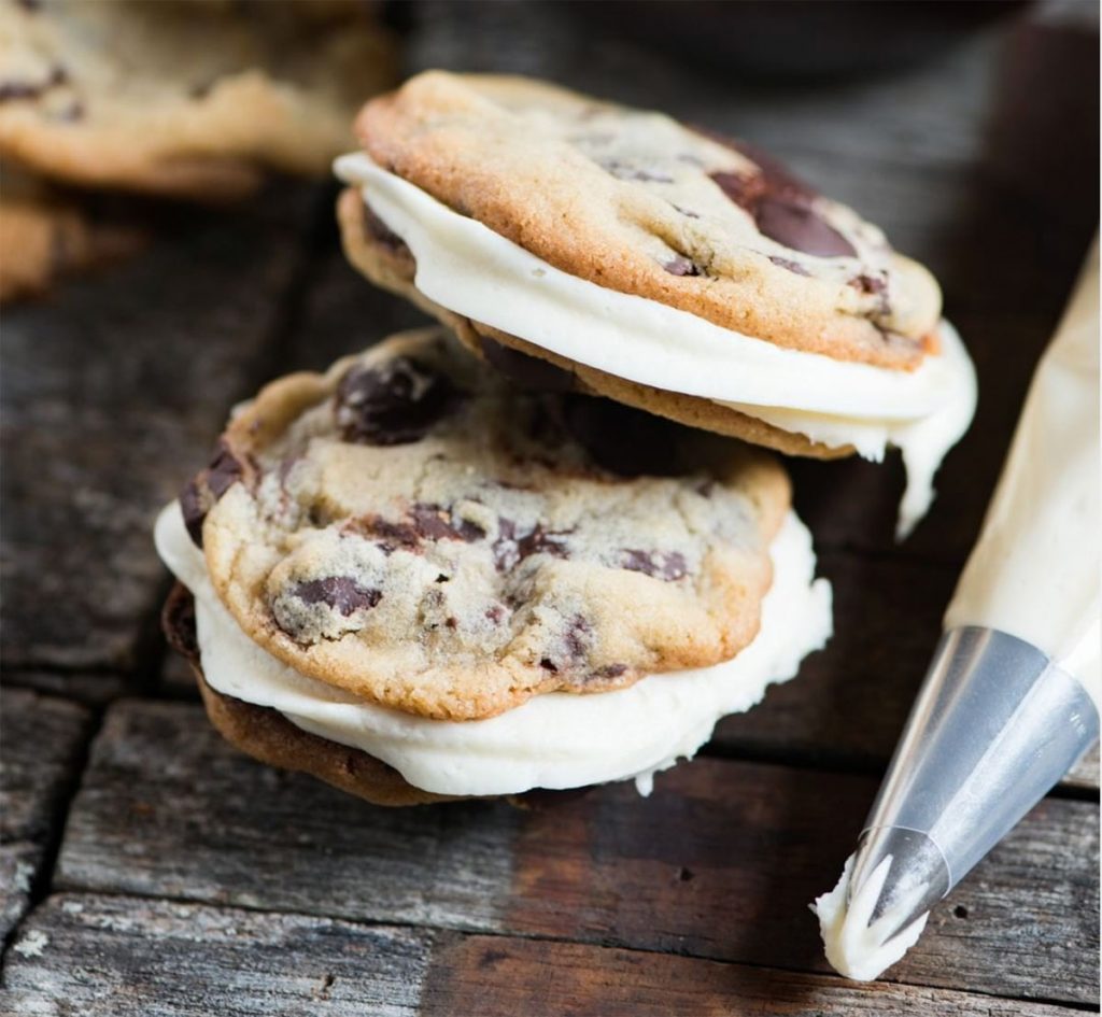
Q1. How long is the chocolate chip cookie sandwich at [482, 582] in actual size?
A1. 7.2 centimetres.

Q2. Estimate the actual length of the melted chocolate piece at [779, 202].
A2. 2.4 centimetres.

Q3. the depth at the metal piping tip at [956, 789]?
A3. 21.2 centimetres.

